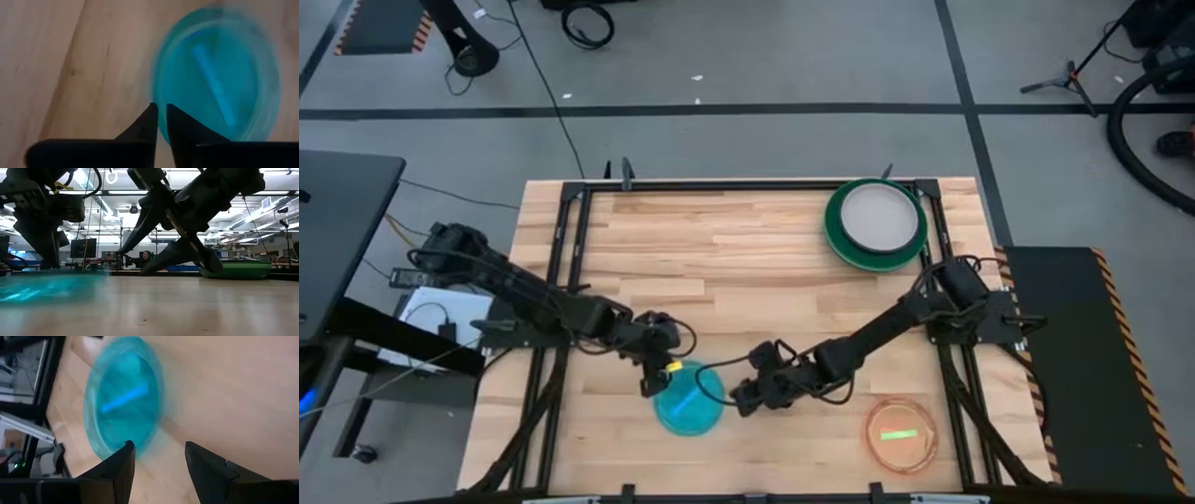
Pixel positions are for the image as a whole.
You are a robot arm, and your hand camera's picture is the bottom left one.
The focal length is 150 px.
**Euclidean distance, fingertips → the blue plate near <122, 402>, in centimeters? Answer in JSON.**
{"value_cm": 10.3}

